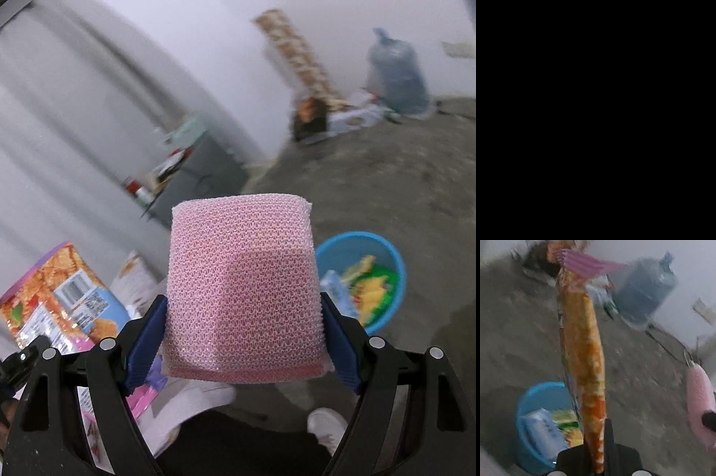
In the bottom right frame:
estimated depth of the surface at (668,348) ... 1.57 meters.
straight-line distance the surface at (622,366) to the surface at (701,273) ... 0.79 meters.
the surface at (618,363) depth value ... 1.23 meters.
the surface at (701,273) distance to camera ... 1.40 meters.
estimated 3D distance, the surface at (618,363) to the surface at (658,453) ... 0.47 meters.
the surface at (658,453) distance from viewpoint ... 0.98 meters.
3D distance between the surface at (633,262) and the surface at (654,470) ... 1.21 meters.
